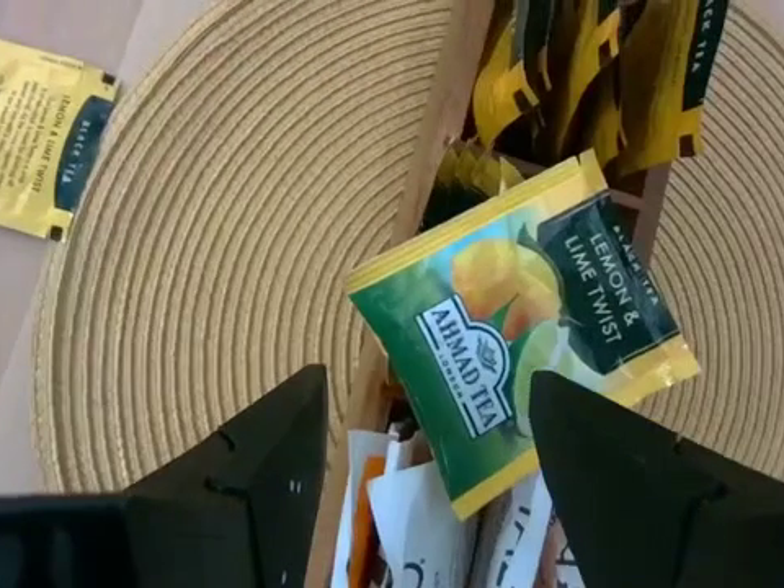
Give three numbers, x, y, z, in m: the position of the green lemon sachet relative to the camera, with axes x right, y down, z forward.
(0.033, 0.014, 0.128)
